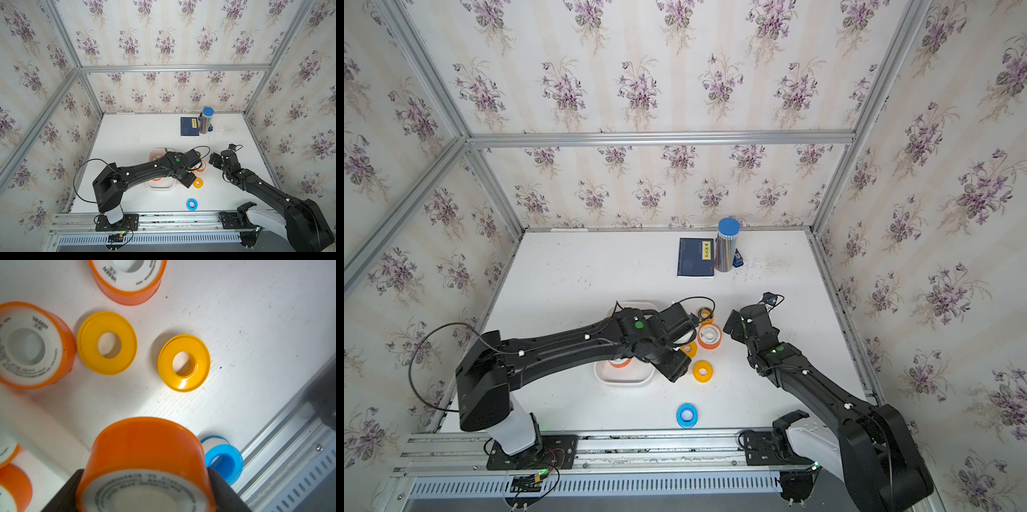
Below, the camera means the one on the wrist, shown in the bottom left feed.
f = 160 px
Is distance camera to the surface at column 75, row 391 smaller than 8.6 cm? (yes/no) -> no
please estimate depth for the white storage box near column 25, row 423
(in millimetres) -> 110
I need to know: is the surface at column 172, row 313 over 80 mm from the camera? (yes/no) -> yes
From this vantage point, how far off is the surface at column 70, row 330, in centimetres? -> 15.4
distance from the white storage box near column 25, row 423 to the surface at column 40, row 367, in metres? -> 0.049
